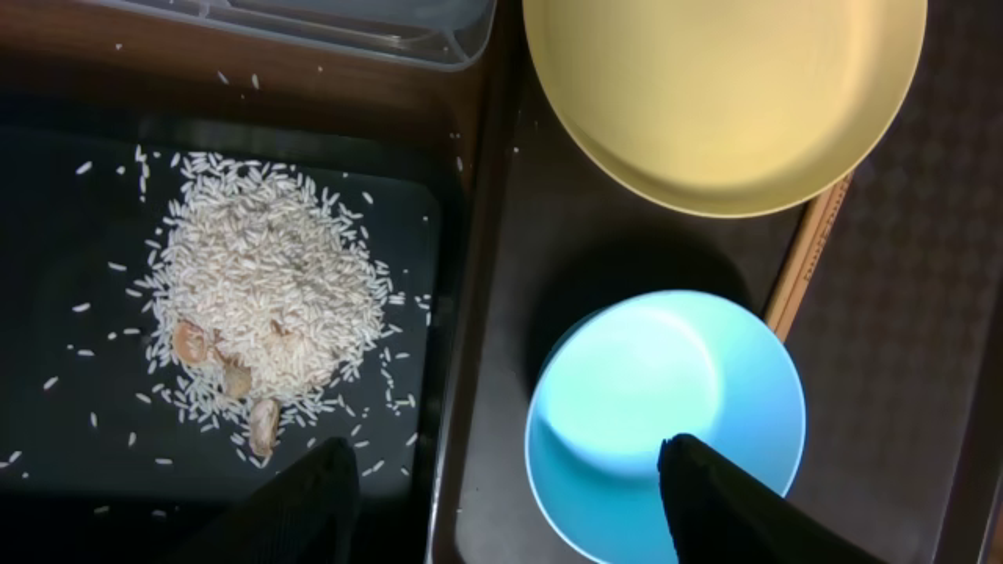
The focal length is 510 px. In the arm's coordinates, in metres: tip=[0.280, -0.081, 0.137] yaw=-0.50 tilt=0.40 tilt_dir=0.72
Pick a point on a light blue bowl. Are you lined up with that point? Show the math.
Light blue bowl: pixel (674, 365)
Going straight down, the gripper lands at: (459, 331)
Error right in the picture: about 0.105 m
Error up in the picture: about -0.020 m
Picture right, in the arm's axes = (cos(yaw), sin(yaw)) = (cos(-0.50), sin(-0.50)) = (0.878, -0.479)
Picture up, in the arm's axes = (-sin(yaw), cos(yaw)) = (0.479, 0.878)
Move = error right * picture right + error up * picture up = 0.105 * (0.878, -0.479) + (-0.020) * (0.479, 0.878) = (0.083, -0.068) m
Goal = tip + move = (0.280, -0.081) + (0.083, -0.068) = (0.363, -0.149) m
Length of the move = sqrt(0.083^2 + (-0.068)^2) = 0.107 m
Lined up (within 0.02 m)? 0.107 >= 0.02, so no
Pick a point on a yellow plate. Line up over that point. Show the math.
Yellow plate: pixel (726, 99)
Going straight down, the gripper lands at: (459, 331)
Error right in the picture: about 0.127 m
Error up in the picture: about 0.109 m
Picture right, in the arm's axes = (cos(yaw), sin(yaw)) = (cos(-0.50), sin(-0.50)) = (0.878, -0.479)
Picture up, in the arm's axes = (-sin(yaw), cos(yaw)) = (0.479, 0.878)
Move = error right * picture right + error up * picture up = 0.127 * (0.878, -0.479) + 0.109 * (0.479, 0.878) = (0.164, 0.035) m
Goal = tip + move = (0.280, -0.081) + (0.164, 0.035) = (0.444, -0.046) m
Length of the move = sqrt(0.164^2 + 0.035^2) = 0.168 m
Lined up before moving (within 0.02 m)? 0.168 >= 0.02, so no
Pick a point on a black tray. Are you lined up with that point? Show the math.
Black tray: pixel (79, 224)
Going straight down, the gripper lands at: (459, 331)
Error right in the picture: about -0.160 m
Error up in the picture: about 0.047 m
Picture right, in the arm's axes = (cos(yaw), sin(yaw)) = (cos(-0.50), sin(-0.50)) = (0.878, -0.479)
Picture up, in the arm's axes = (-sin(yaw), cos(yaw)) = (0.479, 0.878)
Move = error right * picture right + error up * picture up = -0.160 * (0.878, -0.479) + 0.047 * (0.479, 0.878) = (-0.118, 0.118) m
Goal = tip + move = (0.280, -0.081) + (-0.118, 0.118) = (0.162, 0.037) m
Length of the move = sqrt((-0.118)^2 + 0.118^2) = 0.167 m
Lined up (within 0.02 m)? 0.167 >= 0.02, so no
